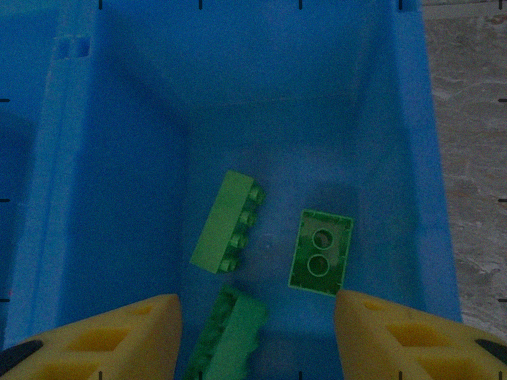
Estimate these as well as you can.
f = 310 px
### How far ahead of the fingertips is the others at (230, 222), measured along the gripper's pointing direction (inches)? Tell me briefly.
The others at (230, 222): 3.8 inches.

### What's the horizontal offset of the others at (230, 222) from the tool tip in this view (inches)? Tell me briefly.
For the others at (230, 222): 0.6 inches to the left.

